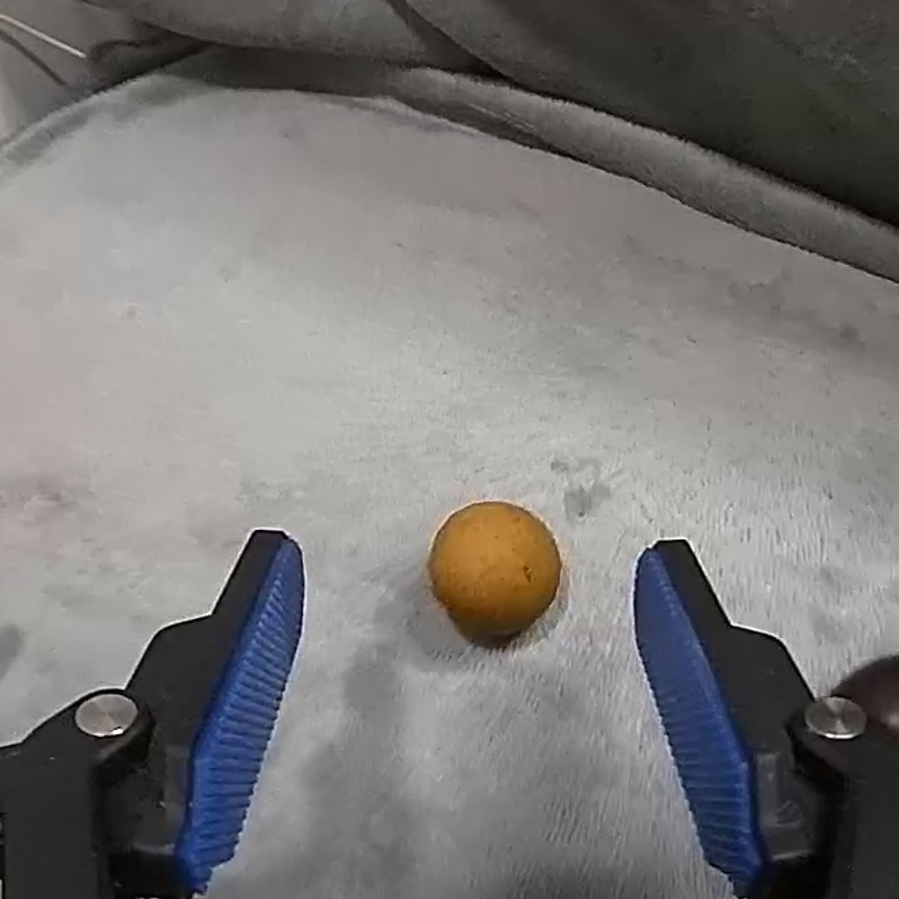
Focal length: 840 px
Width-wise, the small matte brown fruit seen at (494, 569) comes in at 2.4 cm.
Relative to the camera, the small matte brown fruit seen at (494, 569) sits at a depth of 14.1 cm.
